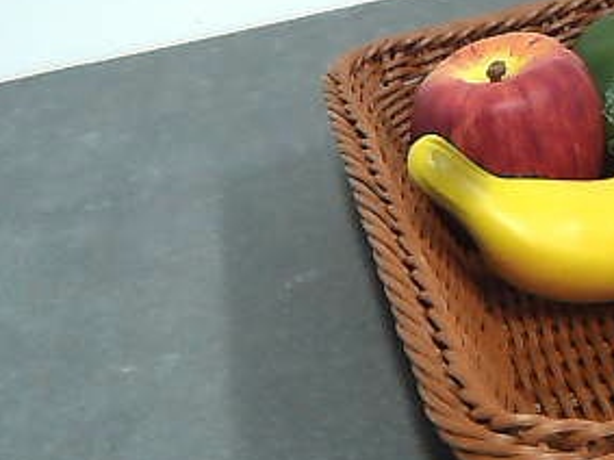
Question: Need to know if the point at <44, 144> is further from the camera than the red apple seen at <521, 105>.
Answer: Yes

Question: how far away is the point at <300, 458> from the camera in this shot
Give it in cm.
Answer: 31.0 cm

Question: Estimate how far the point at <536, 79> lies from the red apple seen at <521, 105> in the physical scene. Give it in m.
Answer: 0.013 m

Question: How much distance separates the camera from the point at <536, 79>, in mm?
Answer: 345 mm

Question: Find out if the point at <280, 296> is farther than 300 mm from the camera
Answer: Yes

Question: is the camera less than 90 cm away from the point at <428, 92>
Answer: Yes

